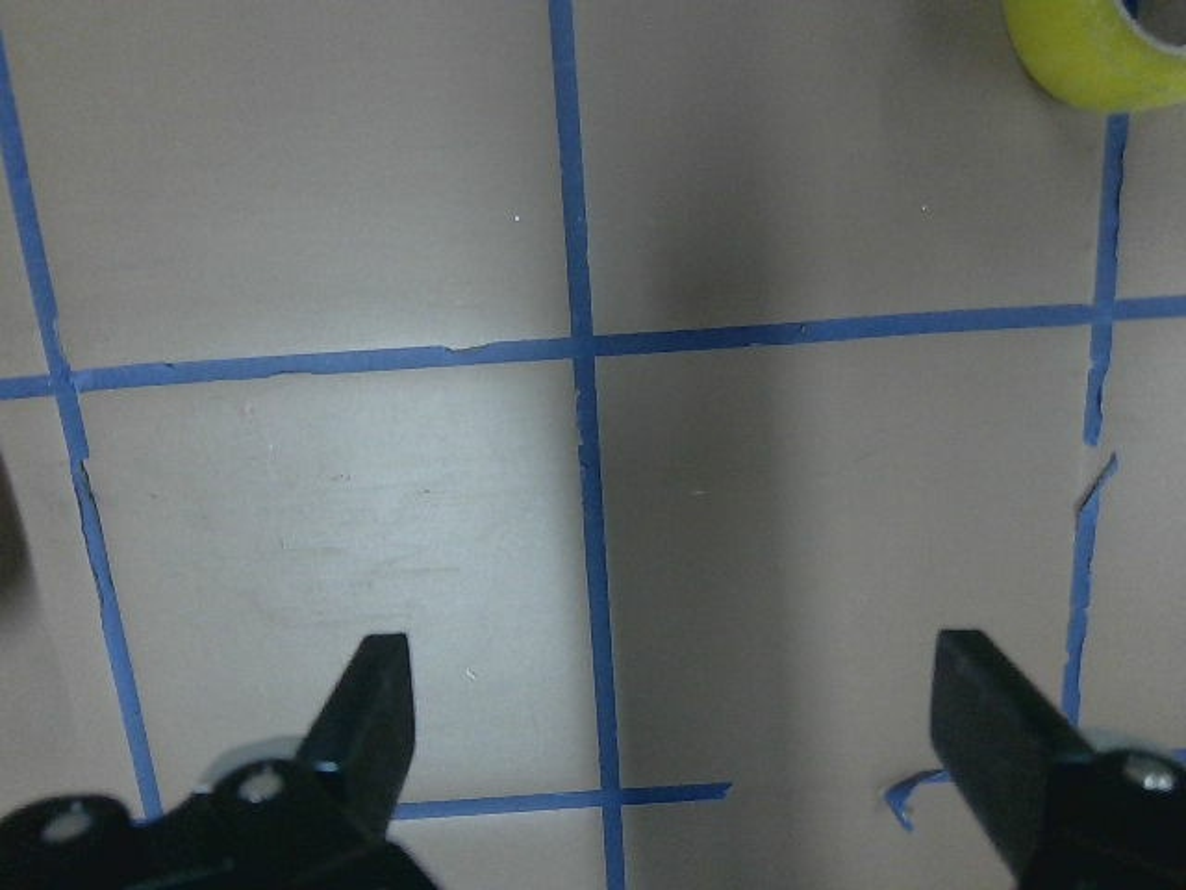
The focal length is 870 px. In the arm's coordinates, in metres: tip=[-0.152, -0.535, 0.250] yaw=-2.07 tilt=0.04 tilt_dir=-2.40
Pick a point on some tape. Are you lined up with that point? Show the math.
Tape: at (1081, 47)
Spot straight below the gripper: (624, 407)
Gap right in the picture ≈ 0.176 m
Gap up in the picture ≈ 0.145 m
Picture right, in the arm's axes = (cos(yaw), sin(yaw)) = (cos(-2.07), sin(-2.07)) = (-0.479, -0.878)
Picture up, in the arm's axes = (-sin(yaw), cos(yaw)) = (0.878, -0.479)
Move = gap right × picture right + gap up × picture up = 0.176 × (-0.479, -0.878) + 0.145 × (0.878, -0.479) = (0.043, -0.224) m
Target = tip + move = (-0.152, -0.535) + (0.043, -0.224) = (-0.109, -0.759) m
Distance to move = √(0.043² + (-0.224)²) = 0.228 m
Lined up (within 0.02 m)? 0.228 ≥ 0.02, so no
